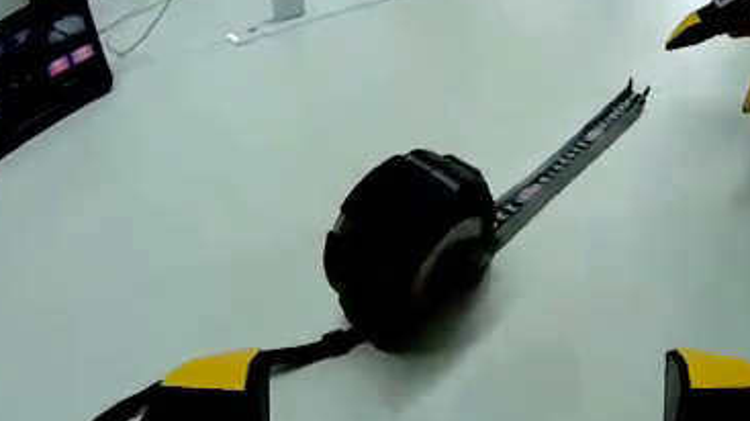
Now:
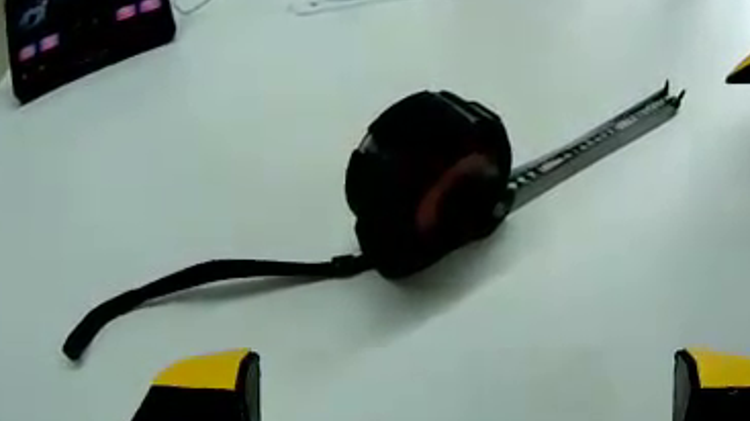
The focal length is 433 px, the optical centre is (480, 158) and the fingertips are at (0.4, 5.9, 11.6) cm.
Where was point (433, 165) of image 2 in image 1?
[421, 241]
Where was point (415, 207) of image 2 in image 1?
[410, 283]
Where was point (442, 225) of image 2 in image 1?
[434, 291]
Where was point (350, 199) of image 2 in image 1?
[331, 276]
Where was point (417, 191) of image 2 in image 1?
[409, 268]
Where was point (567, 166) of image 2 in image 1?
[545, 191]
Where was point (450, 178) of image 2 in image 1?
[440, 250]
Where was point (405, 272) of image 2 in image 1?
[404, 344]
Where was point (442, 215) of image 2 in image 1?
[434, 282]
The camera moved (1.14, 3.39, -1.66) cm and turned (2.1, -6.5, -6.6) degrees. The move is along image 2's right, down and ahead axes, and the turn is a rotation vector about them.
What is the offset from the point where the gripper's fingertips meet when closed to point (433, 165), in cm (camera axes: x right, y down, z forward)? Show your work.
Match in image 1: (421, 241)
Lens distortion: small
Without the rotation = (421, 241) rotated by (-2.1, 6.5, 6.6) degrees = (460, 252)
Disparity in y = 252 - 165 = 87 px
Pixels from centre = 252 - 158 = 94 px
Depth = (focal length * move down - pixels from centre * move ahead) / disparity = (433 * 3.39 - 94 * (-1.66)) / 87 = (1467.87 - (-156.04)) / 87 = 1623.91 / 87 = 18.7 cm
Right of the camera = (x - centre x) * depth / focal length = (433 - 480) * 18.7 / 433 = -2.0 cm
Down from the camera = (y - centre y) * depth / focal length = (165 - 158) * 18.7 / 433 = 0.3 cm
Offset = (right, down, depth) - fingertips = (-2.0, 0.3, 18.7) - (0.4, 5.9, 11.6) = (-2.4, -5.6, 7.1) cm
Between the fingers? no
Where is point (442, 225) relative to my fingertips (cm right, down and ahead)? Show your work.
Match in image 1: (434, 291)
Lens distortion: small
Without the rotation = (434, 291) rotated by (-2.1, 6.5, 6.6) degrees = (467, 304)
Disparity in y = 304 - 225 = 79 px
Pixels from centre = 304 - 158 = 146 px
Depth = (focal length * move down - pixels from centre * move ahead) / disparity = (433 * 3.39 - 146 * (-1.66)) / 79 = (1467.87 - (-242.36)) / 79 = 1710.23 / 79 = 21.6 cm
Right of the camera = (x - centre x) * depth / focal length = (442 - 480) * 21.6 / 433 = -1.9 cm
Down from the camera = (y - centre y) * depth / focal length = (225 - 158) * 21.6 / 433 = 3.3 cm
Offset = (right, down, depth) - fingertips = (-1.9, 3.3, 21.6) - (0.4, 5.9, 11.6) = (-2.3, -2.6, 10.0) cm
Between the fingers? no
